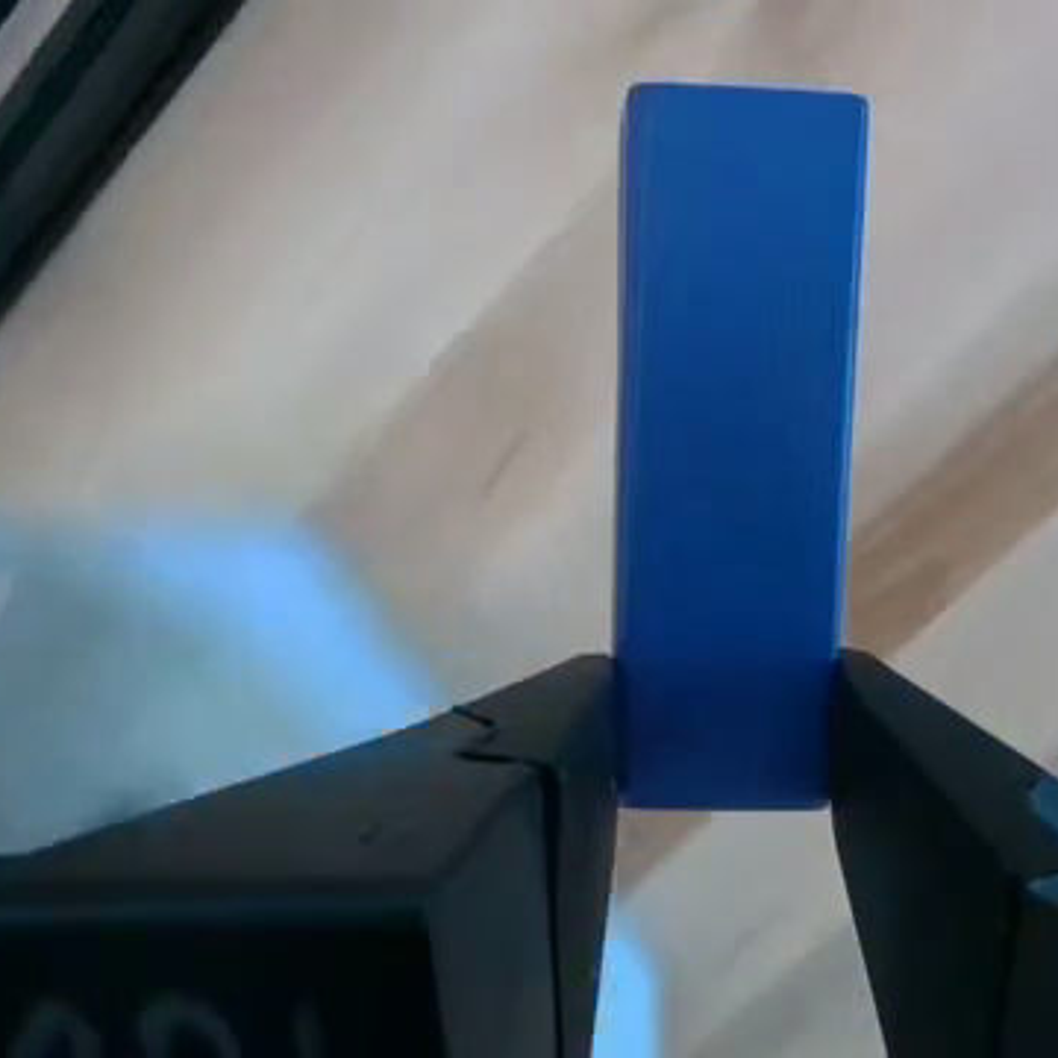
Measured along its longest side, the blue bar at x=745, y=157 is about 8 cm.
